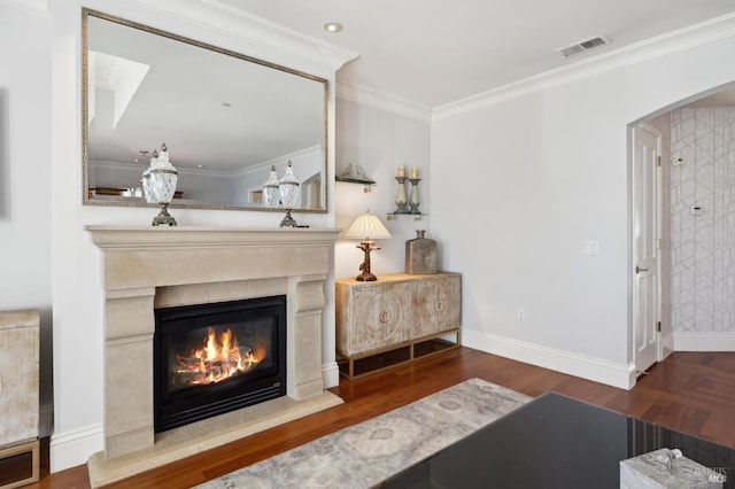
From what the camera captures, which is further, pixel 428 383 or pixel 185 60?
pixel 428 383

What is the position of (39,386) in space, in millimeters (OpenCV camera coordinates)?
(-1829, 791, 2221)

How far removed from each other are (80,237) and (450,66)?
295cm

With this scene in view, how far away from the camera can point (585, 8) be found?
2.49 meters

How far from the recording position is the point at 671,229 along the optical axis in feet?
14.0

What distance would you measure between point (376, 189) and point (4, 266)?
9.57ft

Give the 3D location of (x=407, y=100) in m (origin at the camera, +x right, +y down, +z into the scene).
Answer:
(0.42, -1.52, 4.20)

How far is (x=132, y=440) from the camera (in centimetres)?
219

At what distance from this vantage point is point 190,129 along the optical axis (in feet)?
8.27

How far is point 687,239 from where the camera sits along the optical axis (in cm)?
425

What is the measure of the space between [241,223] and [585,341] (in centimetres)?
298

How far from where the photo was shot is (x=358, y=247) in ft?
12.1

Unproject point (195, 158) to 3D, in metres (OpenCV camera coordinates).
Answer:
(-1.10, -0.55, 2.55)

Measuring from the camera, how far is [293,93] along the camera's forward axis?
296 centimetres

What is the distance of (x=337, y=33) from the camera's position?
2.81 meters

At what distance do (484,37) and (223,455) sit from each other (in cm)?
319

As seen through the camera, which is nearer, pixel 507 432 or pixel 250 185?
pixel 507 432

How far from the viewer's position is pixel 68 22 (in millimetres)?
2100

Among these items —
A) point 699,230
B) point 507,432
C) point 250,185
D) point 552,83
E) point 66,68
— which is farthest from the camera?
point 699,230

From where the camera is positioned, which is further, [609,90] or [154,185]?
[609,90]

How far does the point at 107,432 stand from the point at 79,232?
1.08 m

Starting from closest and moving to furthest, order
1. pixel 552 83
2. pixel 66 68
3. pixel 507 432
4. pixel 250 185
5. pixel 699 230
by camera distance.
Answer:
pixel 507 432 → pixel 66 68 → pixel 250 185 → pixel 552 83 → pixel 699 230

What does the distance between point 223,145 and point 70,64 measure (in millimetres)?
880
